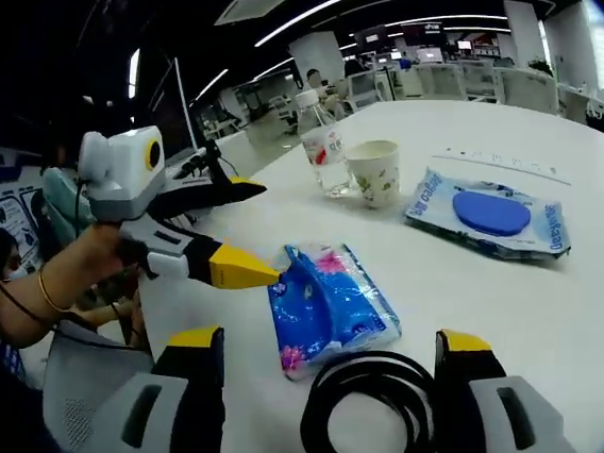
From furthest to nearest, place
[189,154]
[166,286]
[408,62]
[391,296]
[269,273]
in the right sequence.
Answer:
[408,62] → [189,154] → [166,286] → [391,296] → [269,273]

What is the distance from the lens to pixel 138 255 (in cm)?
12.3

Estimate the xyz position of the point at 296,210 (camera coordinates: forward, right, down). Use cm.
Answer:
(38.6, -1.0, -2.8)

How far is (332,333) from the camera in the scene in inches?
6.59

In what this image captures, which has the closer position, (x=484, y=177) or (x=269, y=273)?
(x=269, y=273)

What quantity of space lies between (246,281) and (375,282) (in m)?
0.140

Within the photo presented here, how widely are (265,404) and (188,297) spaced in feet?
0.733

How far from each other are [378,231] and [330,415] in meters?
0.215

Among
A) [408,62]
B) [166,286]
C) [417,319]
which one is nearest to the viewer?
[417,319]

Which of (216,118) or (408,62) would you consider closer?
(408,62)

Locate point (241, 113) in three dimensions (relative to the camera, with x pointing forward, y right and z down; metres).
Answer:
(5.195, -1.627, -2.943)

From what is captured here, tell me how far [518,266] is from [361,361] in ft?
0.609

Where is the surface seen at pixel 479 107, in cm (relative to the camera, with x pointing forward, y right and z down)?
(52.5, 60.8, -43.5)

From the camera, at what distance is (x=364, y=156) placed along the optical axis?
1.002 ft

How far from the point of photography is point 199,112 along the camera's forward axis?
4859 mm

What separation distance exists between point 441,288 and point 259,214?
1.109ft

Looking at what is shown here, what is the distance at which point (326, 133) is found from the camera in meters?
0.303

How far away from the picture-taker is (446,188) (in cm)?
26.3

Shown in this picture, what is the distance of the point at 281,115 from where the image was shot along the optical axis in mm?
4370

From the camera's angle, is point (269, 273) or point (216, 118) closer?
point (269, 273)

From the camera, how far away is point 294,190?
1.477ft

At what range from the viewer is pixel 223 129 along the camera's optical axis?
5.284 metres

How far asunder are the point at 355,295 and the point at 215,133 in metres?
6.155
